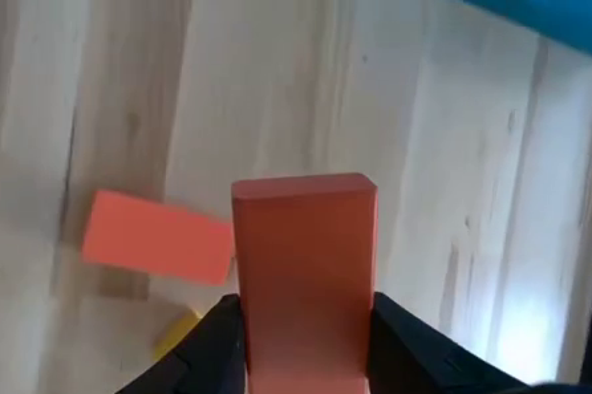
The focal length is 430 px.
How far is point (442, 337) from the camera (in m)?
0.079
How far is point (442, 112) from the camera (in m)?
0.259
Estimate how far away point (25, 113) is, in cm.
18.5
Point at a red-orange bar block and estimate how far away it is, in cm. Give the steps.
Pixel: (305, 218)
Edge pixels: (241, 303), (371, 297)
Size in pixels = sqrt((371 - 241)^2 + (303 - 297)^2) = 130 px
Actual size: about 2.8 cm
Distance from the camera = focal length * actual size / size in pixels = 430 * 2.8 / 130 = 9.3 cm
